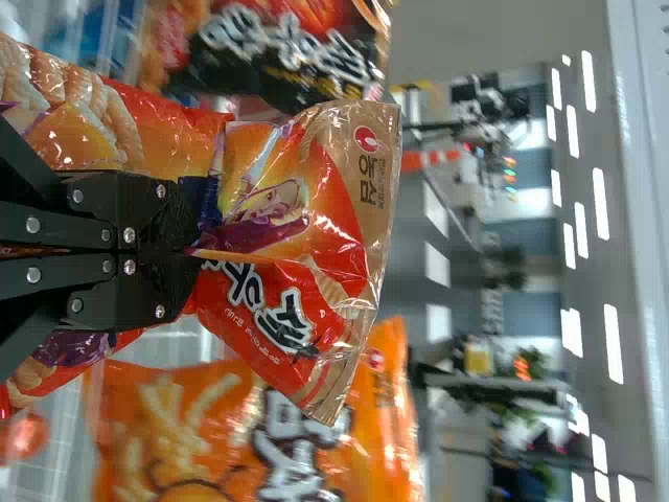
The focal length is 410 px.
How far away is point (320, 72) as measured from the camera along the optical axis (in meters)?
0.34

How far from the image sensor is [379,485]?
28.0cm

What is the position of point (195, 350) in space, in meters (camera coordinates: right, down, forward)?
(-0.131, 0.094, 0.376)

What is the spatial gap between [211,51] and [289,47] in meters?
0.06

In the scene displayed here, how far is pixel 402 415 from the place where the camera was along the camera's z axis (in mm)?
299

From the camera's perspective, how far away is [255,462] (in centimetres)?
27.1

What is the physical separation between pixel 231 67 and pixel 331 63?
81 millimetres

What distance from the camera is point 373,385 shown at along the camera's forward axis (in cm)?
29.5

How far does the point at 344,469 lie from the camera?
278 mm

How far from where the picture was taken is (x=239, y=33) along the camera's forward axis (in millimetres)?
326

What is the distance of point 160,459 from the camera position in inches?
10.52

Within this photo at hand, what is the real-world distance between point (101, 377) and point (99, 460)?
55 millimetres

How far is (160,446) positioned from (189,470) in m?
0.03

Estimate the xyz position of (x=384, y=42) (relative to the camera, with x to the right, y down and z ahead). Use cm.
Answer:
(4.0, -18.2, 36.1)

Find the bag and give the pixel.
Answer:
[251, 335]
